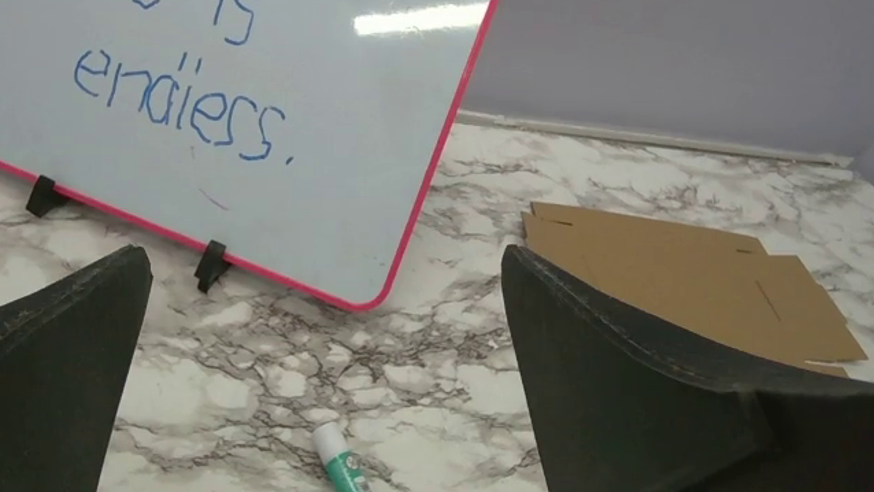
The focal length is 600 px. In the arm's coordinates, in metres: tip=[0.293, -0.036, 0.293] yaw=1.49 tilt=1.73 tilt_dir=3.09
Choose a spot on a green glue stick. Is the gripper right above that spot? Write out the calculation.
Green glue stick: at (340, 461)
Where the gripper would land: below the image
Gap right in the image ≈ 0.056 m
Gap up in the image ≈ 0.069 m
Image right, in the arm's axes = (cos(yaw), sin(yaw)) = (cos(1.49), sin(1.49)) = (0.081, 0.997)
Image up, in the arm's axes = (-sin(yaw), cos(yaw)) = (-0.997, 0.081)
Move = gap right · image right + gap up · image up = 0.056 · (0.081, 0.997) + 0.069 · (-0.997, 0.081) = (-0.064, 0.061) m
Target = tip + move = (0.293, -0.036) + (-0.064, 0.061) = (0.229, 0.025) m
Length of the move = √((-0.064)² + 0.061²) = 0.088 m
Lined up (within 0.02 m)? 0.088 ≥ 0.02, so no
